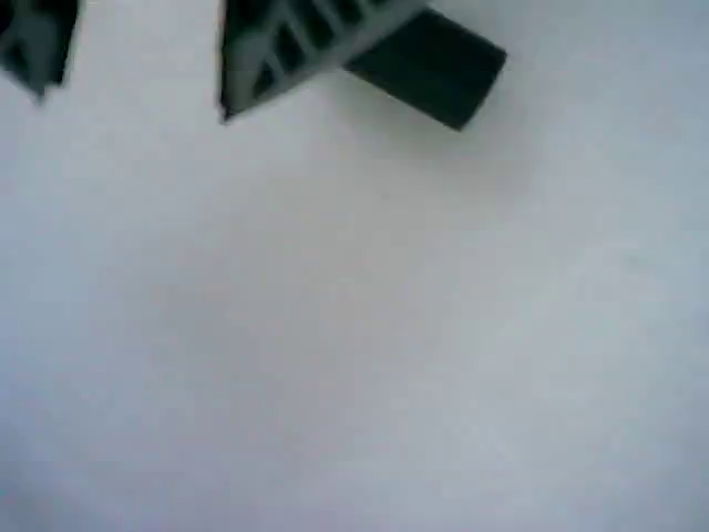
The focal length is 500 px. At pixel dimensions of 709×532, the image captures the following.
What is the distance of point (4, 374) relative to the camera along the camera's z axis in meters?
0.21

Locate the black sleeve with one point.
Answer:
[427,67]

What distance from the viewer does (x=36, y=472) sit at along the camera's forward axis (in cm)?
20.4

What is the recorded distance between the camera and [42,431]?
207mm

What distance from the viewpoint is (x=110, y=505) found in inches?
8.00

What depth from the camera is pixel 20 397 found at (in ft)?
0.69

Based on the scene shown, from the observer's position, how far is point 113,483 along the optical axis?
0.20 meters
